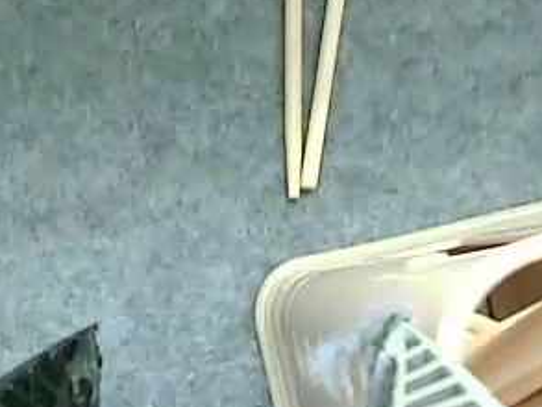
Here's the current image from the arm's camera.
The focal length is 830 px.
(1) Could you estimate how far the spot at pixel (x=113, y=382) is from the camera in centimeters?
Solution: 26.4 centimetres
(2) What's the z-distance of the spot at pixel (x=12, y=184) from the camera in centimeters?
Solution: 26.3 centimetres
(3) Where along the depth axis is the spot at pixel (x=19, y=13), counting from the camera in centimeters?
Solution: 26.8 centimetres
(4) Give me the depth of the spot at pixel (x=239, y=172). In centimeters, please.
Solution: 27.7 centimetres
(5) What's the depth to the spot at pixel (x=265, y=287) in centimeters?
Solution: 27.3 centimetres
